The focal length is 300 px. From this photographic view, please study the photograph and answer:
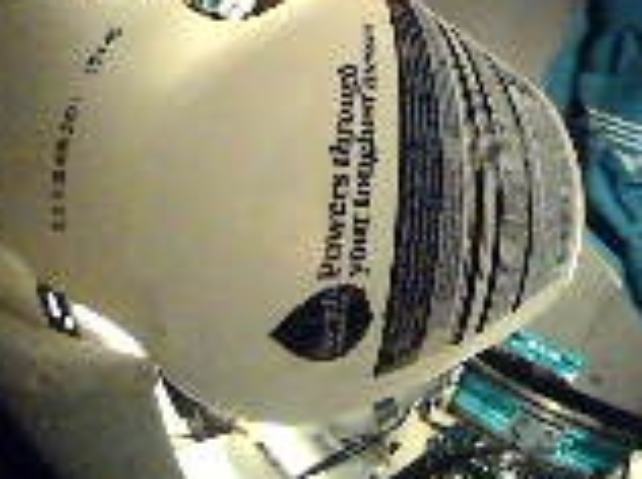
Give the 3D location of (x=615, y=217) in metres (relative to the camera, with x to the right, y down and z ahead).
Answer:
(0.236, 0.007, 0.186)

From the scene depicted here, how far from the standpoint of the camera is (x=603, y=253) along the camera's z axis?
0.664 ft

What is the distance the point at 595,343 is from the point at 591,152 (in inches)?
8.75

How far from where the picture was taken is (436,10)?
35.1 centimetres

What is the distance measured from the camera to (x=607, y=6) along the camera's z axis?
139 millimetres

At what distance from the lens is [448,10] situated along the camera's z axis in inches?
13.02

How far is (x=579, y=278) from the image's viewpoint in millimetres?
264

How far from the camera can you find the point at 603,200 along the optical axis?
0.623ft

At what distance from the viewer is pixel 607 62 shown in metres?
0.148

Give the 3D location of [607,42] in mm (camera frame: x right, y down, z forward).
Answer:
(240, -152, 144)

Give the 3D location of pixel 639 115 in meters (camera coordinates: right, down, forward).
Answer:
(0.233, -0.070, 0.133)

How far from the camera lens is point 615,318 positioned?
0.238 meters

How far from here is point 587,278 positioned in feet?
0.841
